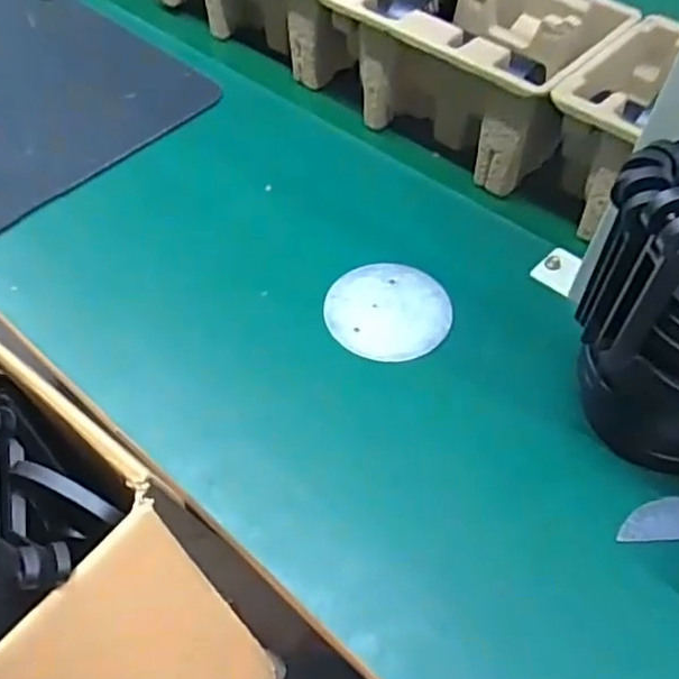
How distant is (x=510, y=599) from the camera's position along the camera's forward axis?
40.9cm

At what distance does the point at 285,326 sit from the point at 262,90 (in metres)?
0.29

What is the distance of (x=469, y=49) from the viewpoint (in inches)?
22.00

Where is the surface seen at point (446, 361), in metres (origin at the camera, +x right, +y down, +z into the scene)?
(0.075, 0.017, 0.499)

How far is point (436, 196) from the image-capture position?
24.22 inches

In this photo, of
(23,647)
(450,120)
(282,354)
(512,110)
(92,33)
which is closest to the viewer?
(23,647)

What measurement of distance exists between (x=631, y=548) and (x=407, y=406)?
0.16 m

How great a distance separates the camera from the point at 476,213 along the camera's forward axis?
0.61m

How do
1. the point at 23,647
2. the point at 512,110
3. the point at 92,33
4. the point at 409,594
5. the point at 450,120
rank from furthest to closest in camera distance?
1. the point at 92,33
2. the point at 450,120
3. the point at 512,110
4. the point at 409,594
5. the point at 23,647

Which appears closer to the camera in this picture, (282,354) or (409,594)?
(409,594)

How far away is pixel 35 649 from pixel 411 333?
1.068ft

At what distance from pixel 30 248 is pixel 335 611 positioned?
0.39 meters

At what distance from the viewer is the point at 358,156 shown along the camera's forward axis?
639 mm

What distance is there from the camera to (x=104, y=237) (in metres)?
0.58

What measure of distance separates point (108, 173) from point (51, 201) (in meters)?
0.06

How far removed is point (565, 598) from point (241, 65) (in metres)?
0.59

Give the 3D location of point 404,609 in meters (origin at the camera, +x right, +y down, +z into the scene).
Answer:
(0.039, 0.162, 0.400)

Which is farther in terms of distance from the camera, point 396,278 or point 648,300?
point 396,278

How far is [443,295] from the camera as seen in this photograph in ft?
1.75

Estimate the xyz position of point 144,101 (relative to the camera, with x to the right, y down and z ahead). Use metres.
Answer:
(-0.192, -0.230, 0.679)

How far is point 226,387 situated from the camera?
487 mm

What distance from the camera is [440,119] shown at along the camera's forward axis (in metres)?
0.65

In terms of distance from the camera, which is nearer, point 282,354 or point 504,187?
point 282,354
